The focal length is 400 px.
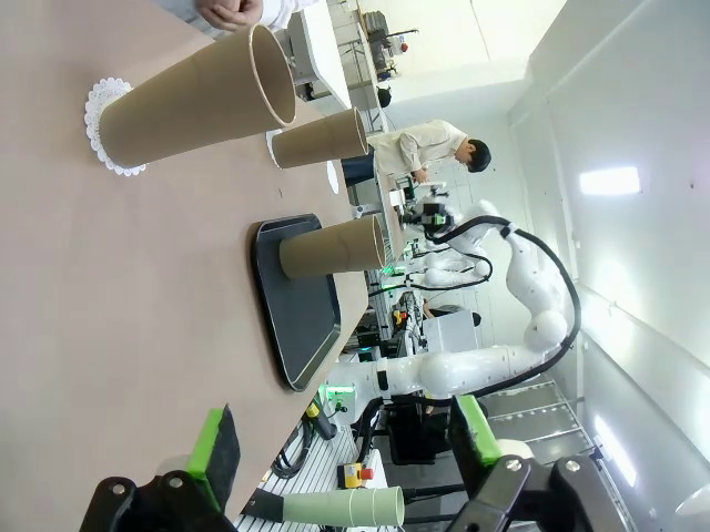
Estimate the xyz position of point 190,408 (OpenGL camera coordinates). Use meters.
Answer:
(-0.155, -0.132, -0.361)

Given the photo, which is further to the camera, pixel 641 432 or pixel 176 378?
pixel 641 432

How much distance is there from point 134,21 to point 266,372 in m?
0.48

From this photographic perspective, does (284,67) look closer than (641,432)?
Yes

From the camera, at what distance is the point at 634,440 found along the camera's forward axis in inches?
104.43

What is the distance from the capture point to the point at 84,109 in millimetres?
261

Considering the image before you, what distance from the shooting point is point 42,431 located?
192 millimetres

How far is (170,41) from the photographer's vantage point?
0.39 metres

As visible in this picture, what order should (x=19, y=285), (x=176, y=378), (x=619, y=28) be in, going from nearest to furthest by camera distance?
(x=19, y=285), (x=176, y=378), (x=619, y=28)

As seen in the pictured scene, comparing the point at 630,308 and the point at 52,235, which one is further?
the point at 630,308

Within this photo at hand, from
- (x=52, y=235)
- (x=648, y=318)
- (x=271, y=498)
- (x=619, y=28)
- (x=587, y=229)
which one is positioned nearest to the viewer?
(x=52, y=235)

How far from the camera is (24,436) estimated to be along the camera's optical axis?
17.8 centimetres

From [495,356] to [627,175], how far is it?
2403 millimetres

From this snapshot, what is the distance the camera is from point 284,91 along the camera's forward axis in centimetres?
31.6

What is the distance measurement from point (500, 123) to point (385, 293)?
2.61 m

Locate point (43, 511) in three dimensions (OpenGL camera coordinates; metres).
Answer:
(-0.196, -0.153, -0.171)

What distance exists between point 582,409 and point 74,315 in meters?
4.59

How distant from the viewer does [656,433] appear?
2.34 m

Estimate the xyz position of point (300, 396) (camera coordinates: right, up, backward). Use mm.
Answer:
(-79, -202, -643)

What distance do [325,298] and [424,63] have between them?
4.42 meters

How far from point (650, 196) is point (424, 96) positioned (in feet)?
7.75

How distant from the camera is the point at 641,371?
101.66 inches

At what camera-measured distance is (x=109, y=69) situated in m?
0.29
